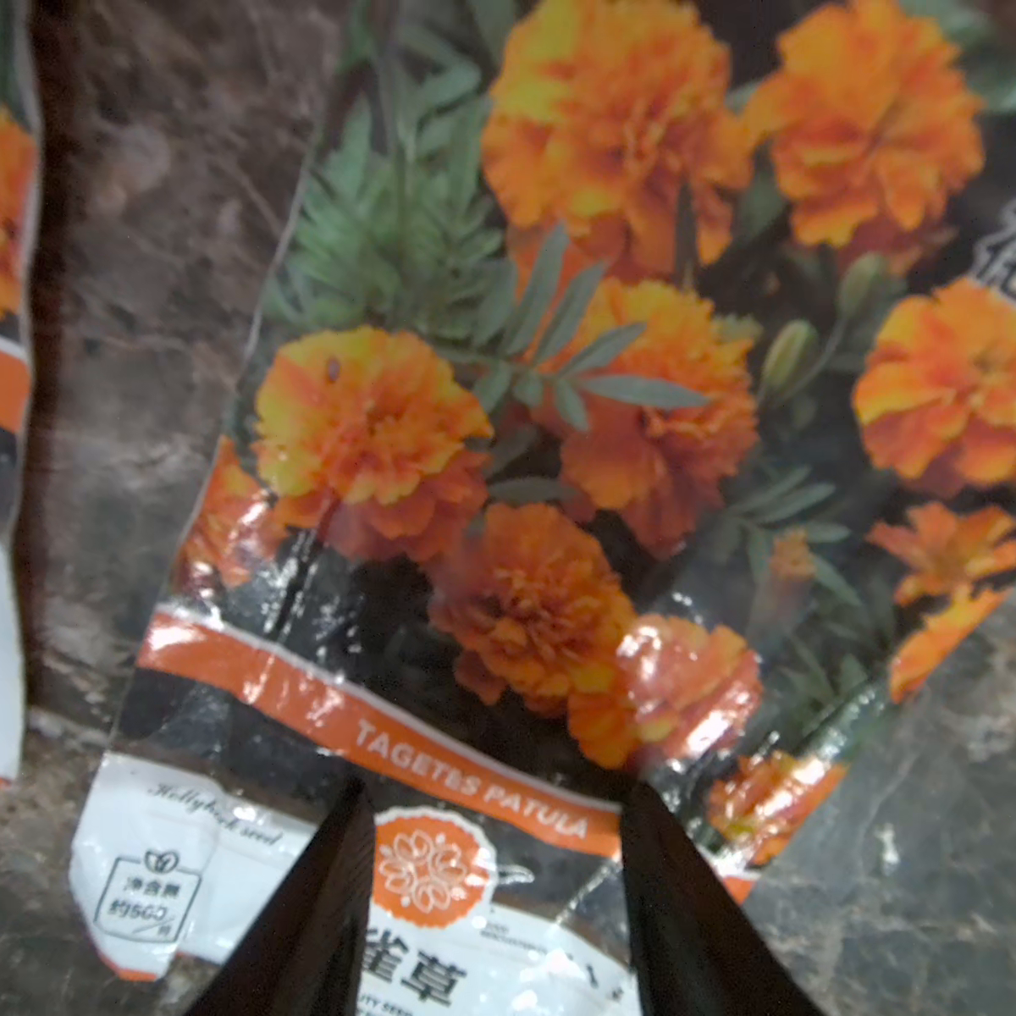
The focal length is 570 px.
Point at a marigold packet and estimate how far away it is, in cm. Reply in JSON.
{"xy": [746, 301], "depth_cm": 6.8}
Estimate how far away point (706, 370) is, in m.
0.071
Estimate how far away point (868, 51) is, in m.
0.060
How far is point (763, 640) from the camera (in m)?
0.084
